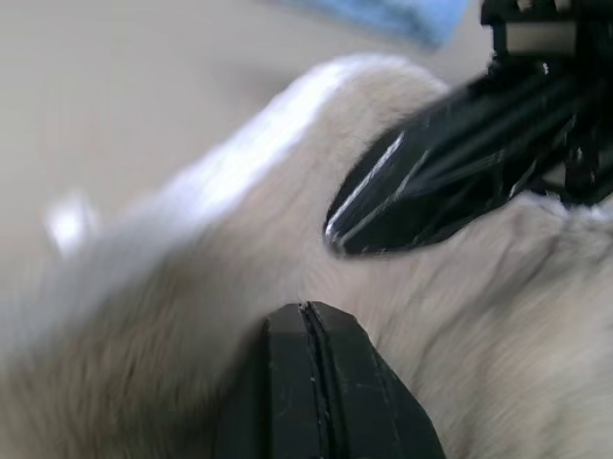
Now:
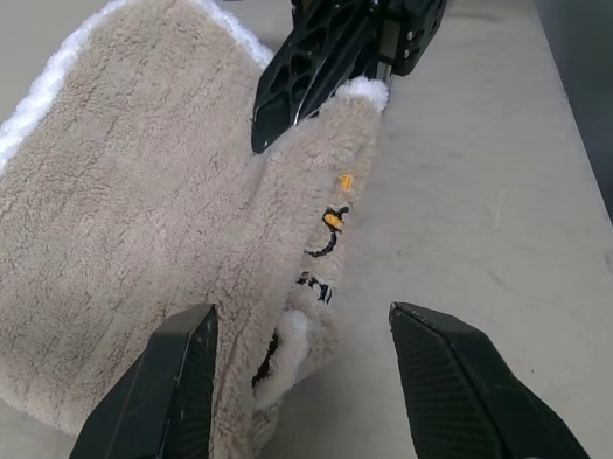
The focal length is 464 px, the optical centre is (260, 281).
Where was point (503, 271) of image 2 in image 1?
out of view
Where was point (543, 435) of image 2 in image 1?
on the gripper
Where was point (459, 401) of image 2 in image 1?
on the gripper
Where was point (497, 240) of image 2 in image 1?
out of view
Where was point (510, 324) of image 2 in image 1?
out of view
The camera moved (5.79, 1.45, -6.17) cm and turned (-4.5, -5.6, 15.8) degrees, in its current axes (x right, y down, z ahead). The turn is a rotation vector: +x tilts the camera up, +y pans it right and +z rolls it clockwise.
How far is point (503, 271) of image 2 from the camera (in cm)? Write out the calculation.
Match in image 1: out of view, so can't triangulate
Depth by eye ~ 16.5 cm
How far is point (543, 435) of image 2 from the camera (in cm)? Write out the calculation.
Match in image 1: it moves with the camera, so can't triangulate
Depth by eye ~ 6.2 cm
